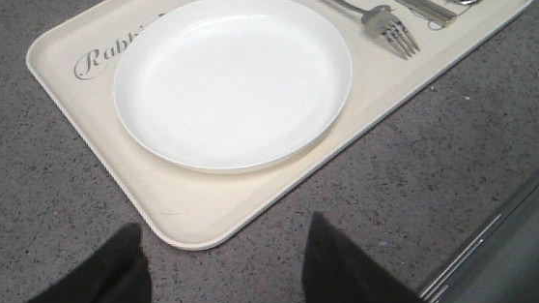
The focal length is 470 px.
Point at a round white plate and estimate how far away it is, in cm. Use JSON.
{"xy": [233, 81], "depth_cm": 37.8}
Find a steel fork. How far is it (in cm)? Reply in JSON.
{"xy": [379, 19], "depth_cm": 39.0}
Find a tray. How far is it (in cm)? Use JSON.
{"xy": [194, 210], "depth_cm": 31.6}
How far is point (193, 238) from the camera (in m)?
0.30
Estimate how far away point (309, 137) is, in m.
0.33
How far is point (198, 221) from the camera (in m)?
0.31
